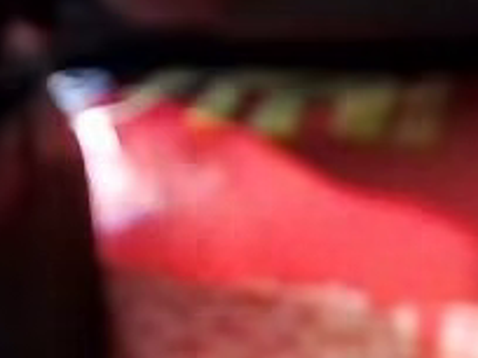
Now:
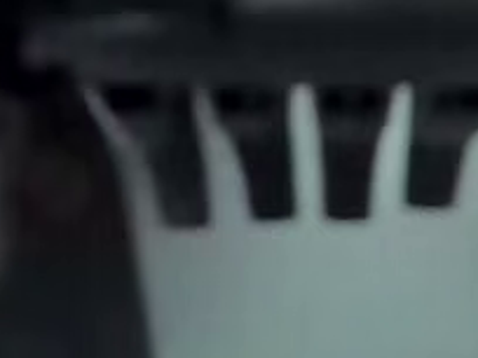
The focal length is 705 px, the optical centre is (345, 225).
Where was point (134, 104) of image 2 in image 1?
moved
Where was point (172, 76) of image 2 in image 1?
on the gripper
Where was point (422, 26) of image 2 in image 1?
on the gripper
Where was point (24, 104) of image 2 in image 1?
on the gripper
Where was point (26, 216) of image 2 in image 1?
on the gripper
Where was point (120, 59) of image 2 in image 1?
on the gripper
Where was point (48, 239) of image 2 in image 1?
on the gripper
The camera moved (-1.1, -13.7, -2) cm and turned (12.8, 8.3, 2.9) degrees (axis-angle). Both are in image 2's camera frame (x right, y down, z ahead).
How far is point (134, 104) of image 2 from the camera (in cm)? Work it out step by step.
In image 1: it moved, so can't triangulate
Depth by eye: about 8.3 cm
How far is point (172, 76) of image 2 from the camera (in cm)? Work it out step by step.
In image 1: it moves with the camera, so can't triangulate
Depth by eye: about 6.7 cm
